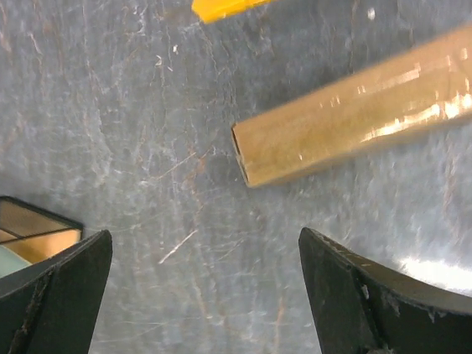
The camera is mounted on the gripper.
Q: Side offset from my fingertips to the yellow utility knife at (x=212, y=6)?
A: Right 0.4 centimeters
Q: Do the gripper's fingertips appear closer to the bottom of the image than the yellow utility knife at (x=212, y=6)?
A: Yes
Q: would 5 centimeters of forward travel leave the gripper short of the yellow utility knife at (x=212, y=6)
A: Yes
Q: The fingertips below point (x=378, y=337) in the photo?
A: No
